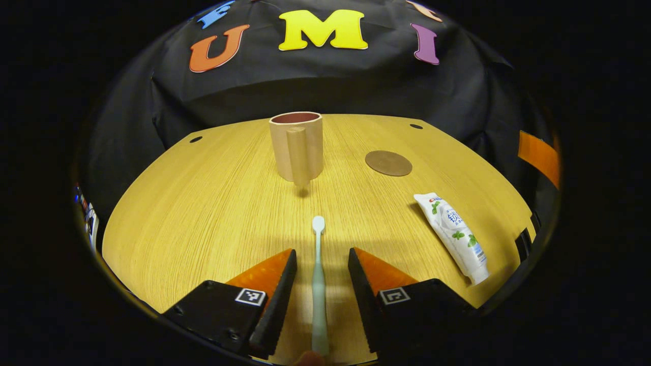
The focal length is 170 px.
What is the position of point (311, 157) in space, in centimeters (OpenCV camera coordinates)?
(-1.7, -4.5, 21.3)

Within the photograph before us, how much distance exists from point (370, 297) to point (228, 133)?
549mm

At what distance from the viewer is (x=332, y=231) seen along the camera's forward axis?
0.171 meters

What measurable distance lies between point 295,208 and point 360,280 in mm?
128

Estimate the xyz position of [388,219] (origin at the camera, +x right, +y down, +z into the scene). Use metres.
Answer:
(0.079, 0.044, 0.182)

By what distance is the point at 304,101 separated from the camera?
51.2 centimetres

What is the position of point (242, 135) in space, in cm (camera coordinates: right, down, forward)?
(-23.1, -16.6, 40.0)

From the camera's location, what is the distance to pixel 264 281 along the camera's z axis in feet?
0.287

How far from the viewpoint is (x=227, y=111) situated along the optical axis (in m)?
0.493

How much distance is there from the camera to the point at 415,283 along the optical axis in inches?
2.75

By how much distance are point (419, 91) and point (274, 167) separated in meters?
0.695

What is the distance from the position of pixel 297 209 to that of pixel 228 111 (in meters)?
0.590

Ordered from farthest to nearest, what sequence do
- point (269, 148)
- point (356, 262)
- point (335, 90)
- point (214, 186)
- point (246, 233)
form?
1. point (335, 90)
2. point (269, 148)
3. point (214, 186)
4. point (246, 233)
5. point (356, 262)

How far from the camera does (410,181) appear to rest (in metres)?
0.236

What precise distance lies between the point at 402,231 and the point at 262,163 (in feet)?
0.844

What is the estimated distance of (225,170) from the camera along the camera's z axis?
0.871 ft

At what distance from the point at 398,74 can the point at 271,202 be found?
69.2 centimetres

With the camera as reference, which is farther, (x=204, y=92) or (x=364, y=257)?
(x=204, y=92)

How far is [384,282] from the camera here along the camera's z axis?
8.4 cm

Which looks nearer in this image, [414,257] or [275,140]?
[414,257]

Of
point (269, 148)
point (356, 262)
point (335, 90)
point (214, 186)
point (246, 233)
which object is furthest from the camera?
point (335, 90)

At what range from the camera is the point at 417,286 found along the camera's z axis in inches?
2.61

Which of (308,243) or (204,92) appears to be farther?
(204,92)
